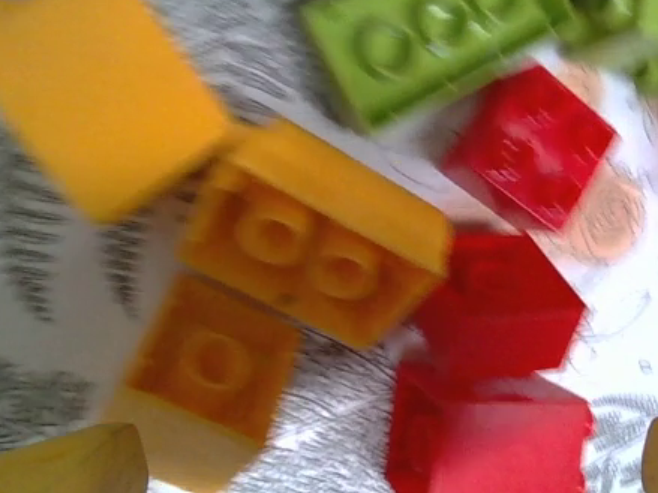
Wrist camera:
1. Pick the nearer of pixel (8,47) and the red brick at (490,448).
Pixel (8,47)
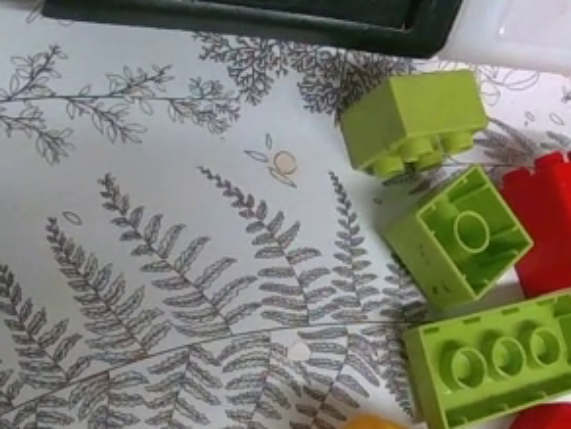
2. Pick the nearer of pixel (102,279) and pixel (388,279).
Pixel (102,279)
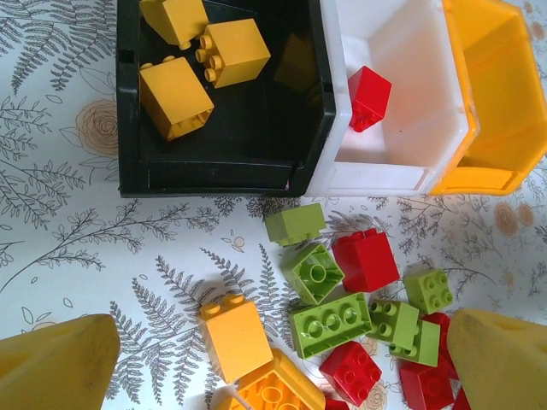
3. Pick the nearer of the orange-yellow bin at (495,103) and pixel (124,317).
Pixel (124,317)
